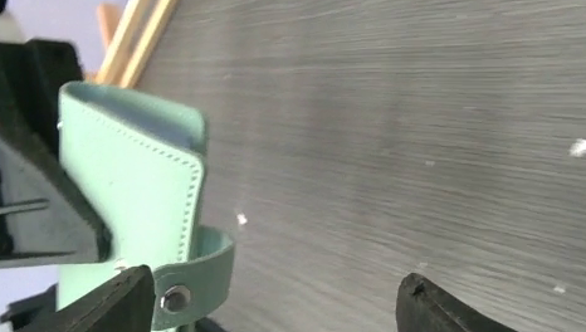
[INFO] camera depth of the point at (131, 303): 13 centimetres.
[INFO] the point at (506, 171) z-depth: 26 centimetres.
[INFO] the point at (272, 249) range from camera: 41 centimetres.
[INFO] the point at (131, 303) → the point at (506, 171) length: 20 centimetres.
